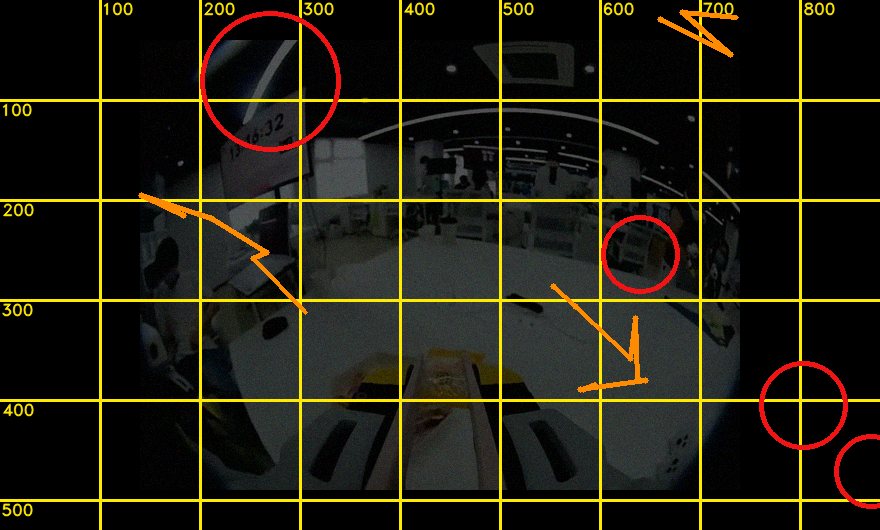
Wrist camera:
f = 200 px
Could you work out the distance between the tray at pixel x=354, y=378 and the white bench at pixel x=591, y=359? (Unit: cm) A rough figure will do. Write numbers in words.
Fifty-one centimetres.
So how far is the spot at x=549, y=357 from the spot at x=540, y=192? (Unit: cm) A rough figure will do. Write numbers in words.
One hundred ninety-seven centimetres.
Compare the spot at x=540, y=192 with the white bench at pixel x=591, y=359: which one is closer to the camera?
The white bench at pixel x=591, y=359.
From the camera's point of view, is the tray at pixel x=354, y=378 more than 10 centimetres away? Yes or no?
Yes.
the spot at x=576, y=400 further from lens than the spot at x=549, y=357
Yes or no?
No.
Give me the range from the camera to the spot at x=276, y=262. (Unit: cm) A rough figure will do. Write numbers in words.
Sixty-one centimetres.
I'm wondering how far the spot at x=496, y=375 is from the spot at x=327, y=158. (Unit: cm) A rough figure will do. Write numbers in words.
Five hundred fifty centimetres.
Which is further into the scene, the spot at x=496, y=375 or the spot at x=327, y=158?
The spot at x=327, y=158.
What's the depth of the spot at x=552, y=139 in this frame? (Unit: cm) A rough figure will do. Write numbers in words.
Three hundred ninety-seven centimetres.
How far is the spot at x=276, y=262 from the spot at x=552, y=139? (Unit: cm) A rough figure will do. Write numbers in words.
Six hundred nineteen centimetres.
